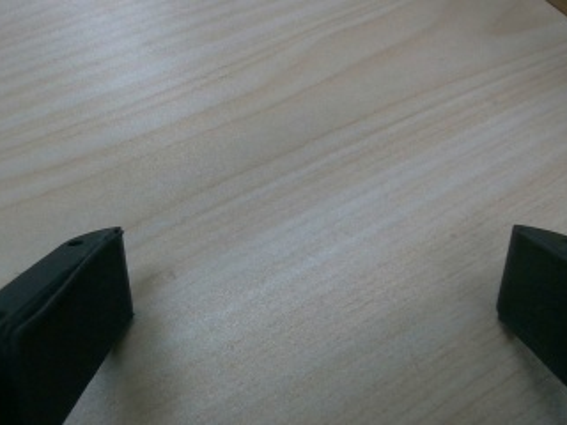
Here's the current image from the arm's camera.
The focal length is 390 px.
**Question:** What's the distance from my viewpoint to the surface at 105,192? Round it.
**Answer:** 11 cm

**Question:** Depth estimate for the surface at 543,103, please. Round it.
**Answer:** 13 cm

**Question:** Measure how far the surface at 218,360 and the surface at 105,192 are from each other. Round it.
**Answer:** 6 cm

